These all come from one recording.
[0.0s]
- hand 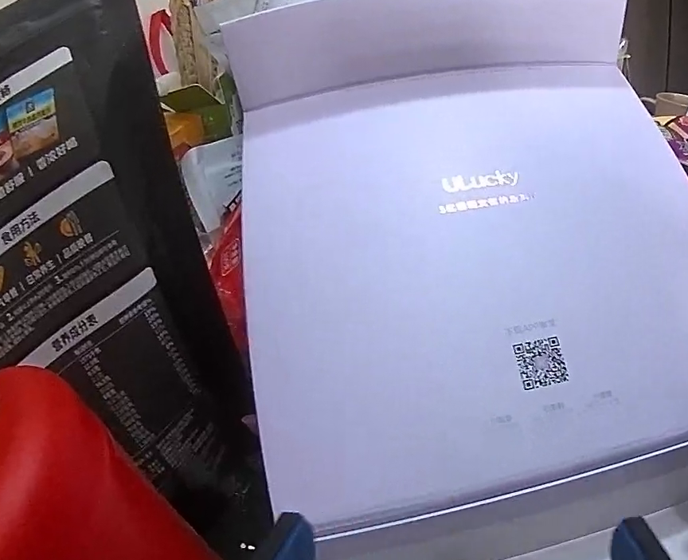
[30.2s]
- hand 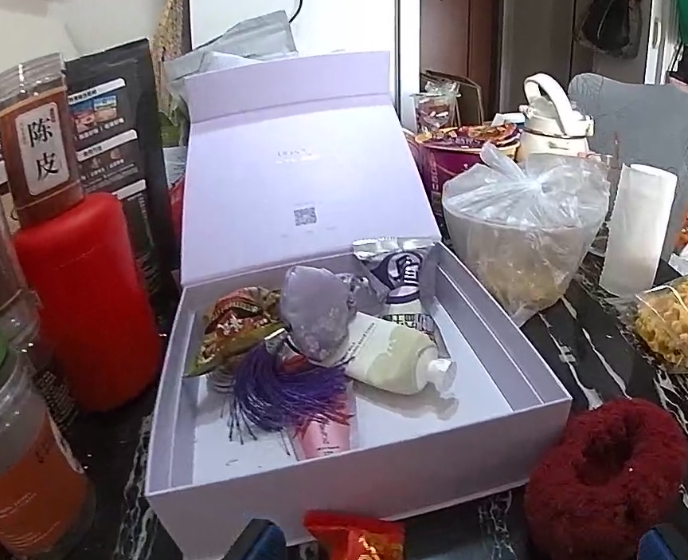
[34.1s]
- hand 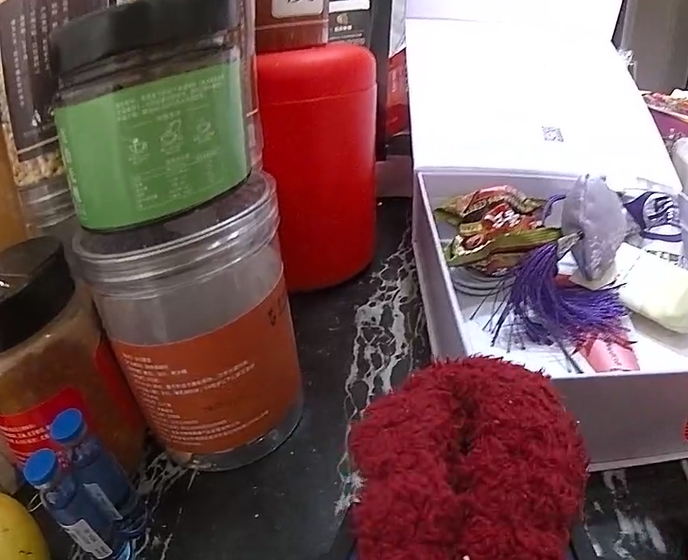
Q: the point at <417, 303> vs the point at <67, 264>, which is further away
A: Measured from the camera, the farther of the point at <417, 303> and the point at <67, 264> is the point at <417, 303>.
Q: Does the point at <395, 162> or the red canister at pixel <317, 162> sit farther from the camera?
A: Measured from the camera, the farther of the point at <395, 162> and the red canister at pixel <317, 162> is the point at <395, 162>.
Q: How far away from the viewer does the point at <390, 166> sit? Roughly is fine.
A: In camera coordinates, the point at <390, 166> has a depth of 43 cm.
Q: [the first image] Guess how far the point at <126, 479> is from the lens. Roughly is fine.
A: The z-distance from the camera to the point at <126, 479> is 13 cm.
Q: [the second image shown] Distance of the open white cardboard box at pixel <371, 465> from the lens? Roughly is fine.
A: By my estimate, the open white cardboard box at pixel <371, 465> is 22 cm from the camera.
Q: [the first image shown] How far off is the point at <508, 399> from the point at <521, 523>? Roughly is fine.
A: The actual distance between the point at <521, 523> and the point at <508, 399> is close to 5 cm.
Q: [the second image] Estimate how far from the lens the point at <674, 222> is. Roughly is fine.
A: By my estimate, the point at <674, 222> is 61 cm from the camera.
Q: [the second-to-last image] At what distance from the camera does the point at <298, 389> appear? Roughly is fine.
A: In camera coordinates, the point at <298, 389> has a depth of 32 cm.
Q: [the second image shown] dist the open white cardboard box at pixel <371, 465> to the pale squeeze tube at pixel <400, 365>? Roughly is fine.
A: Taking depth into account, the open white cardboard box at pixel <371, 465> and the pale squeeze tube at pixel <400, 365> are 10 cm apart.
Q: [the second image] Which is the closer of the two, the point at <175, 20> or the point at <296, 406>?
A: Between the point at <175, 20> and the point at <296, 406>, the lens is nearest to the point at <296, 406>.
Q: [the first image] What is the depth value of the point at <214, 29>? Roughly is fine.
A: Measured from the camera, the point at <214, 29> is 41 cm away.
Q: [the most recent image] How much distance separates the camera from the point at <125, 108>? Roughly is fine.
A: The depth of the point at <125, 108> is 14 cm.
